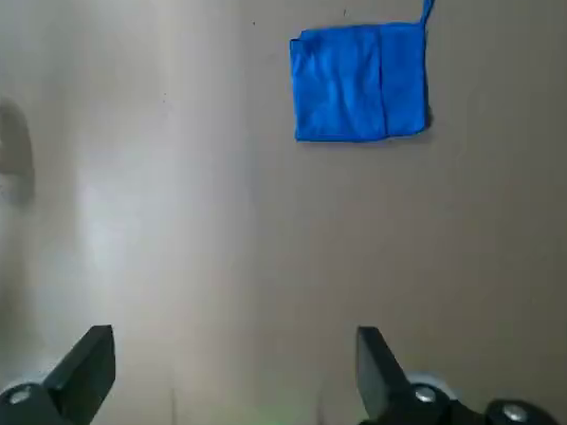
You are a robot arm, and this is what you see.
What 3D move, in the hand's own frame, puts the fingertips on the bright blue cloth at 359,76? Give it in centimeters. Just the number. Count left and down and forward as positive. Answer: [-13.5, -15.3, 39.6]
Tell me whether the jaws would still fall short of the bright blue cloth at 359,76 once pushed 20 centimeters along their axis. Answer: yep
